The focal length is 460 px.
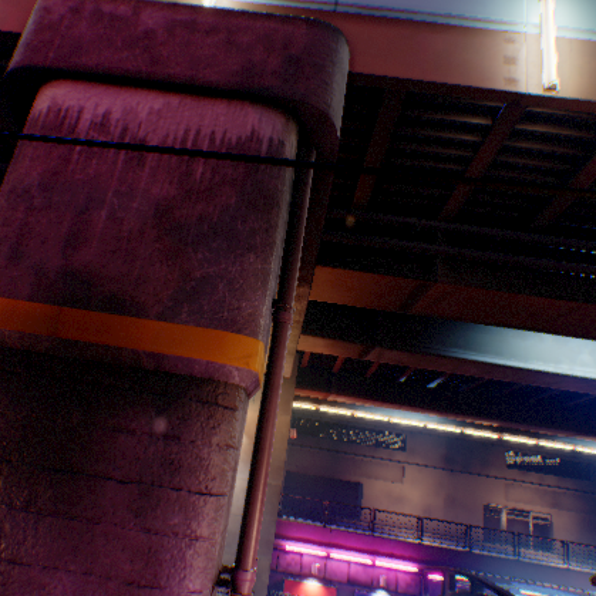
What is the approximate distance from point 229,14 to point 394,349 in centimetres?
1094

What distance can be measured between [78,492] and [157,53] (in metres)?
5.01

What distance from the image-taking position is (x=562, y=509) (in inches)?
1733

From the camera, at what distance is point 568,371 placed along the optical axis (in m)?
14.6

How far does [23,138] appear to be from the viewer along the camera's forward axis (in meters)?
2.65

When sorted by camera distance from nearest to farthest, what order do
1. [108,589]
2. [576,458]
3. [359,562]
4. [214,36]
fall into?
[108,589] < [214,36] < [359,562] < [576,458]

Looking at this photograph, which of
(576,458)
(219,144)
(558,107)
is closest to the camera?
(219,144)

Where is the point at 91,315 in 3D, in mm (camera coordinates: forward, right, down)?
(4458, -2098, 177)

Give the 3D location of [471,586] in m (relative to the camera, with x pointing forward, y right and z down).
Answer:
(17.09, 6.35, 10.73)

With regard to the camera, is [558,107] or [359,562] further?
[359,562]

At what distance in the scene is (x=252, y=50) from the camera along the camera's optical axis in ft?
18.4

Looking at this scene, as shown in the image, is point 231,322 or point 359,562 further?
point 359,562

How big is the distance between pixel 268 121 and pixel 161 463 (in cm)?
393

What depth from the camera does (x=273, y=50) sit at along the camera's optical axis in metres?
5.63

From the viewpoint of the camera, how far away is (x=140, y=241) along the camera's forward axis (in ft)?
15.6

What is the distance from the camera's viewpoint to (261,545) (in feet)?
62.8

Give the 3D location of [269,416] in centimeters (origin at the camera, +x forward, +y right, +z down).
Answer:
(472, -32, 124)

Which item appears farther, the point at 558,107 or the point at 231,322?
the point at 558,107

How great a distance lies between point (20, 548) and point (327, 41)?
639 cm

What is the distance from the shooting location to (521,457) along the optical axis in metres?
46.2

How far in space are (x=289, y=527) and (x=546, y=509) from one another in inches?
1276

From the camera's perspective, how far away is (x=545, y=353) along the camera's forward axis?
1476cm

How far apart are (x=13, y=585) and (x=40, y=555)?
11.8 inches
